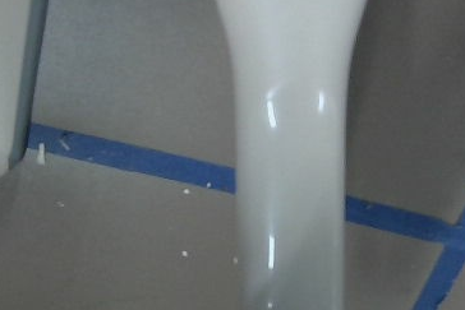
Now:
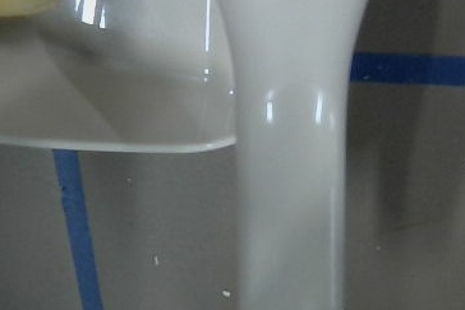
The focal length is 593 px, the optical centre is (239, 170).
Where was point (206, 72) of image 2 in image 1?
out of view
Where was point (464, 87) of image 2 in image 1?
[174, 179]
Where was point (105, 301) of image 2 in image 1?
out of view
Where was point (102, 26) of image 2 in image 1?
out of view
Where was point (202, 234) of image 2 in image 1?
out of view
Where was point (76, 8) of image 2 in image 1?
out of view
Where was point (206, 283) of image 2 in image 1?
out of view
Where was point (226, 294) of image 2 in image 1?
out of view
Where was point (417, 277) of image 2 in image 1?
out of view
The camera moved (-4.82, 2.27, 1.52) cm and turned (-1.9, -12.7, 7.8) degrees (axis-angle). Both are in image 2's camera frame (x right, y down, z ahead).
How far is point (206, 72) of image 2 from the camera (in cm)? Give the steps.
Same point in image 1: out of view, so can't triangulate
Estimated depth ≈ 19.5 cm
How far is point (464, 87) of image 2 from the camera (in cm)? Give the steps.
Same point in image 1: (174, 179)
Lens distortion: small
Corrected for the turn = (174, 179) rotated by (1.9, 12.7, -7.8) degrees = (306, 159)
Disparity in x = 306 − 464 = -158 px
Pixels from centre = 306 − 239 = 67 px
Depth = (focal length × move right − pixels from centre × move ahead) ÷ disparity = (593 × (-4.82) − 67 × 1.52) ÷ (-158) = (-2858.26 − 101.84) ÷ (-158) = -2960.1 ÷ (-158) = 18.7 cm
